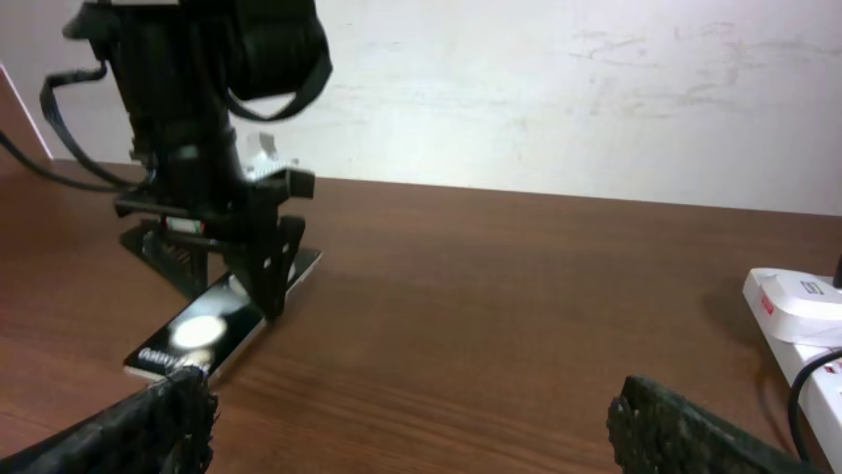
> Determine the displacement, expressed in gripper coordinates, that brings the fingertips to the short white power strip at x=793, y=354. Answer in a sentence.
Shift 26.0 centimetres to the right, 12.5 centimetres down and 16.2 centimetres forward.
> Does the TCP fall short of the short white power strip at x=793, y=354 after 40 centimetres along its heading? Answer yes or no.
no
